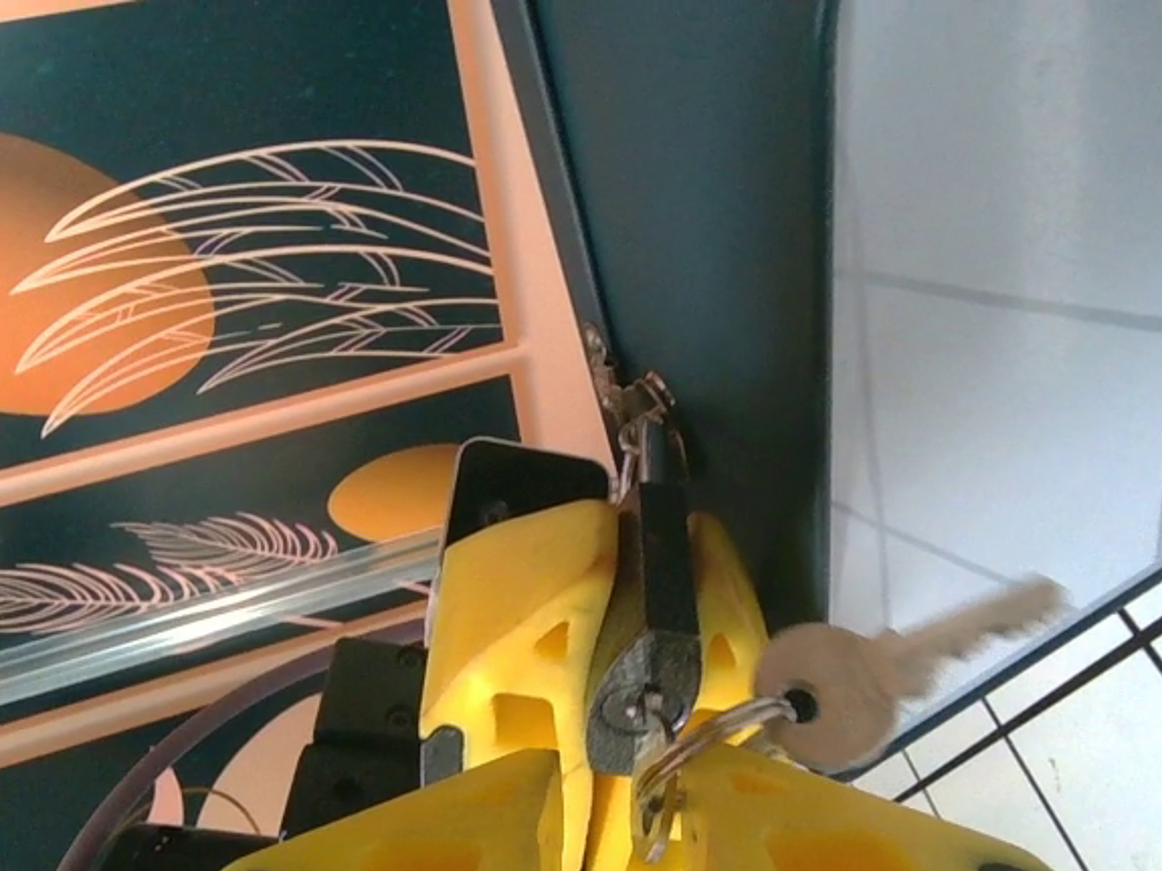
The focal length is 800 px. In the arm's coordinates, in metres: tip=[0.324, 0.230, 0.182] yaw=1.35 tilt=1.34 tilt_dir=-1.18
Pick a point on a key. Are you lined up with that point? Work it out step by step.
Key: pixel (847, 682)
Where the gripper would land if it went straight down: (856, 712)
Gap right in the image ≈ -0.003 m
Gap up in the image ≈ 0.002 m
Image right, in the arm's axes = (cos(yaw), sin(yaw)) = (cos(1.35), sin(1.35)) = (0.219, 0.976)
Image up, in the arm's axes = (-sin(yaw), cos(yaw)) = (-0.976, 0.219)
Move = gap right × image right + gap up × image up = -0.003 × (0.219, 0.976) + 0.002 × (-0.976, 0.219) = (-0.003, -0.002) m
Target = tip + move = (0.324, 0.230) + (-0.003, -0.002) = (0.321, 0.228) m
Distance to move = √((-0.003)² + (-0.002)²) = 0.004 m
Lined up (within 0.02 m)? 0.004 < 0.02, so yes
